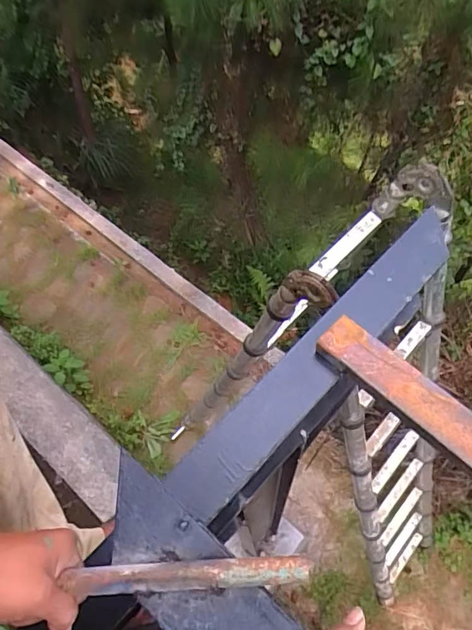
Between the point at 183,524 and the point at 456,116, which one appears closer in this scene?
the point at 183,524

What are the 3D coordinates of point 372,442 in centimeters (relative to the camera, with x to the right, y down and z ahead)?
(42.1, 39.2, 148.2)

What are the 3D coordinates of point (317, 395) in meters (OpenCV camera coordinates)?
(0.107, 0.106, 0.634)

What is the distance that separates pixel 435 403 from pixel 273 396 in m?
0.199

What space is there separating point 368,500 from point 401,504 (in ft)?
2.128

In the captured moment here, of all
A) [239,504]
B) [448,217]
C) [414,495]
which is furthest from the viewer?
[414,495]

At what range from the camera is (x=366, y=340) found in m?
0.634

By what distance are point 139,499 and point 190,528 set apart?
0.053 meters

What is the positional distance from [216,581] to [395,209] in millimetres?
1039

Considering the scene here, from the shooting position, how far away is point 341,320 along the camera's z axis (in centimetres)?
65.3

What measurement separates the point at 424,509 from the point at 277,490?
1.446 metres

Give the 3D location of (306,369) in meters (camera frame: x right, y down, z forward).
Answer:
(0.096, 0.074, 0.650)

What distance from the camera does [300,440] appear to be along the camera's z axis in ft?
2.460

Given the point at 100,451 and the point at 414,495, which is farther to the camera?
the point at 100,451

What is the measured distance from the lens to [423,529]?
8.378 feet

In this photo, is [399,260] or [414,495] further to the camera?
[414,495]

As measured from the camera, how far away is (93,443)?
2.591 metres

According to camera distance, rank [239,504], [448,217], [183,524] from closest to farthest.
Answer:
1. [183,524]
2. [239,504]
3. [448,217]

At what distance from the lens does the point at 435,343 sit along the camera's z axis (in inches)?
56.41

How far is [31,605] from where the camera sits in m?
0.353

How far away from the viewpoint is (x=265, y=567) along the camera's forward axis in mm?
383

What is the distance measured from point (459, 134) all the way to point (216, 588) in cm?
273.4

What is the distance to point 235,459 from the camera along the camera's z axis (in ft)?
1.941
